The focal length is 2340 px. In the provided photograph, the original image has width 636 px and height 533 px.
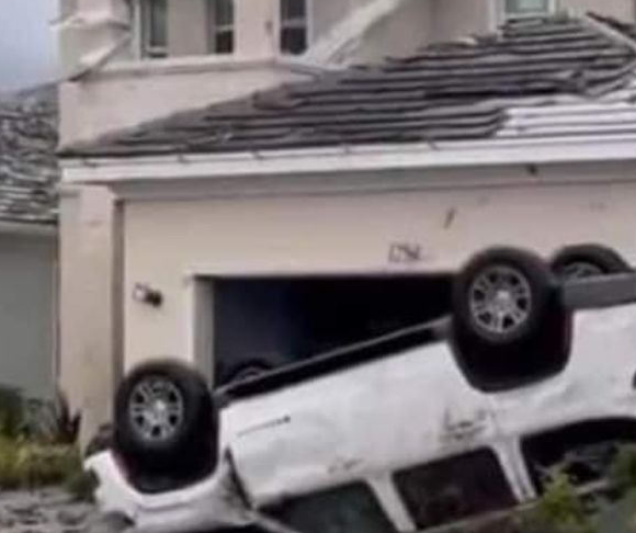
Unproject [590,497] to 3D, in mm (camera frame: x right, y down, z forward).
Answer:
(1993, 1689, 17090)

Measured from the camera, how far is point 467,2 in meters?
25.8

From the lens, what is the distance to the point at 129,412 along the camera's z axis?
18.7 metres

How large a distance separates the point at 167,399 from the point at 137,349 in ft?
11.9

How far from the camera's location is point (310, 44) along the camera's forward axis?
2529 centimetres

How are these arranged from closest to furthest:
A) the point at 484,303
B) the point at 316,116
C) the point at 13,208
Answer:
the point at 484,303 < the point at 316,116 < the point at 13,208

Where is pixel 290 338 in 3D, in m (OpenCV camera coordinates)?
(-0.28, 0.73, 23.88)

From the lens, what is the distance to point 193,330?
21.8 meters

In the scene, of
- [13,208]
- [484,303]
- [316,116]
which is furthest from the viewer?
[13,208]

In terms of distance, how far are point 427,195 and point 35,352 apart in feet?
43.9

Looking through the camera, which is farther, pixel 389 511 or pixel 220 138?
pixel 220 138

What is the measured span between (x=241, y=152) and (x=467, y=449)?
4488 millimetres

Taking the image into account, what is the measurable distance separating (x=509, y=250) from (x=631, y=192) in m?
2.32

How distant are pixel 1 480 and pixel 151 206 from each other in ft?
13.1

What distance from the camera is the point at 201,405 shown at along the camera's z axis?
1831 cm

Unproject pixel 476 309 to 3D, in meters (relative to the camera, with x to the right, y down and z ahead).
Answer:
(1.18, 0.32, 17.38)

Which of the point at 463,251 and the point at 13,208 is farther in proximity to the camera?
the point at 13,208

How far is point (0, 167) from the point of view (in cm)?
3309

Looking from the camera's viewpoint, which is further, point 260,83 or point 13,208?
point 13,208

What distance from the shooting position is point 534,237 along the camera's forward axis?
777 inches

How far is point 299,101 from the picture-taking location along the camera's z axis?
22091mm

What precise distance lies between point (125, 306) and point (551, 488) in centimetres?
639

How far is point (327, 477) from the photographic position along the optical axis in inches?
712
